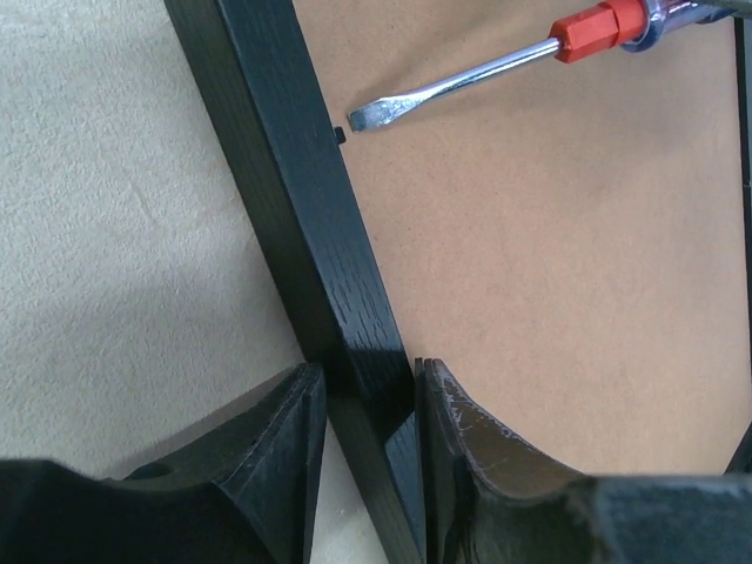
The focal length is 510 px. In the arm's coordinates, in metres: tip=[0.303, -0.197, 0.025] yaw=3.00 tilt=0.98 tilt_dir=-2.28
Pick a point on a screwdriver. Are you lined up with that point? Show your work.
Screwdriver: at (628, 24)
Going straight down, the gripper lands at: (372, 372)
Gap right in the image ≈ 0.048 m
Gap up in the image ≈ 0.097 m
Image right, in the arm's axes = (cos(yaw), sin(yaw)) = (cos(3.00), sin(3.00)) = (-0.990, 0.141)
Image up, in the arm's axes = (-sin(yaw), cos(yaw)) = (-0.141, -0.990)
Move = gap right × image right + gap up × image up = 0.048 × (-0.990, 0.141) + 0.097 × (-0.141, -0.990) = (-0.061, -0.089) m
Goal = tip + move = (0.303, -0.197) + (-0.061, -0.089) = (0.242, -0.286) m
Length of the move = √((-0.061)² + (-0.089)²) = 0.108 m
Lined up (within 0.02 m)? 0.108 ≥ 0.02, so no
